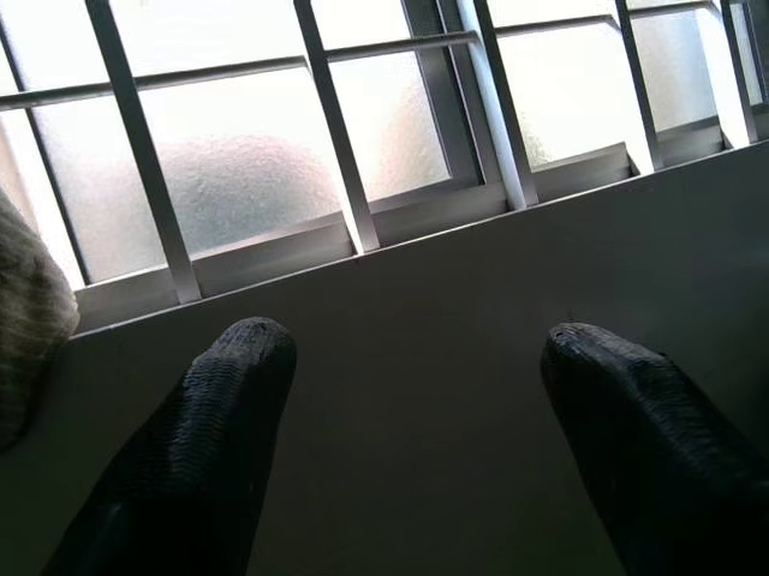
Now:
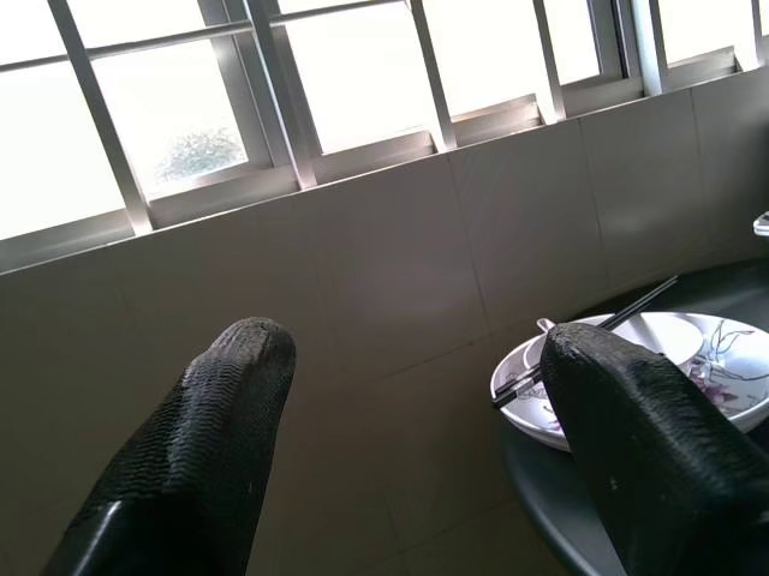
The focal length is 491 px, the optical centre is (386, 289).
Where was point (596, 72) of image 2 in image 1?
[762, 96]
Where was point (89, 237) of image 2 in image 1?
[302, 255]
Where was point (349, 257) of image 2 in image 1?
[595, 275]
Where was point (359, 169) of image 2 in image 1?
[568, 186]
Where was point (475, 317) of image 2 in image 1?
[711, 348]
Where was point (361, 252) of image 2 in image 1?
[606, 270]
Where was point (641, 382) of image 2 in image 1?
on the gripper
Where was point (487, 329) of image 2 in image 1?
[722, 362]
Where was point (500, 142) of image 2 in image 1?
[729, 153]
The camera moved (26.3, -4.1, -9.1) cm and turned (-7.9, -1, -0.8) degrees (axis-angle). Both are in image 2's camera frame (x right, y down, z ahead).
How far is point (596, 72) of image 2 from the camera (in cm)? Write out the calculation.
Same point in image 1: (762, 96)
Lens distortion: small
With the camera's turn undone = (762, 96) rotated by (7.9, 1, 0.8) degrees = (805, 15)
Disparity in x = 805 - 596 = 209 px
Pixels from centre = 805 - 386 = 419 px
Depth = (focal length * move right - pixels from centre * move ahead) / disparity = (491 * 26.3 - 419 * (-9.1)) / 209 = (12913.3 - (-3812.9)) / 209 = 16726.2 / 209 = 80.0 cm
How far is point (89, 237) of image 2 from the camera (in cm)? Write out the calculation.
Same point in image 1: (302, 255)
Lens distortion: small
With the camera's turn undone = (302, 255) rotated by (7.9, 1, 0.8) degrees = (310, 185)
Disparity in x = 310 - 89 = 221 px
Pixels from centre = 310 - 386 = -76 px
Depth = (focal length * move right - pixels from centre * move ahead) / disparity = (491 * 26.3 - (-76) * (-9.1)) / 221 = (12913.3 - 691.6) / 221 = 12221.7 / 221 = 55.3 cm
